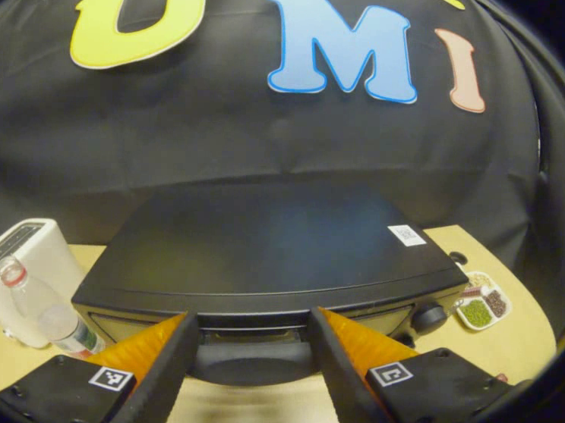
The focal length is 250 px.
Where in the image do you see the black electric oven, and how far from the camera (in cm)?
[254, 258], 19.2 cm

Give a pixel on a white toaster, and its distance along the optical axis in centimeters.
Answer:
[47, 260], 24.8 centimeters

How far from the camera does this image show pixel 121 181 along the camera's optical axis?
1.357 feet

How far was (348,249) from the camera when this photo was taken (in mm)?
206

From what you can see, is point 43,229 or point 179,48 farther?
point 179,48

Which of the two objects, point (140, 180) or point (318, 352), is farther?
point (140, 180)

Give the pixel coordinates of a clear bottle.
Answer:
(45,308)

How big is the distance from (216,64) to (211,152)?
196mm

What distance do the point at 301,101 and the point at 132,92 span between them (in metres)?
0.33

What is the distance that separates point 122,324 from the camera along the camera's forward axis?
136 millimetres

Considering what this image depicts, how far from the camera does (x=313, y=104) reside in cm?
42.9

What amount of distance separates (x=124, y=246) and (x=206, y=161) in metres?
0.29

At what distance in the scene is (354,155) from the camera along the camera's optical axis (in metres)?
0.49

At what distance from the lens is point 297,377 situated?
137mm

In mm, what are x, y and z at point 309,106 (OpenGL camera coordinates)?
(59, 230, -430)

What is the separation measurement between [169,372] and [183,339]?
0.095ft

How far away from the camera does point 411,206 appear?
0.59 meters

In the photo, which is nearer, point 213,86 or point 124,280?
point 124,280

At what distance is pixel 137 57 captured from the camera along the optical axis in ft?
0.99

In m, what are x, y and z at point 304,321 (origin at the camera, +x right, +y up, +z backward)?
(0.017, -0.083, -0.147)
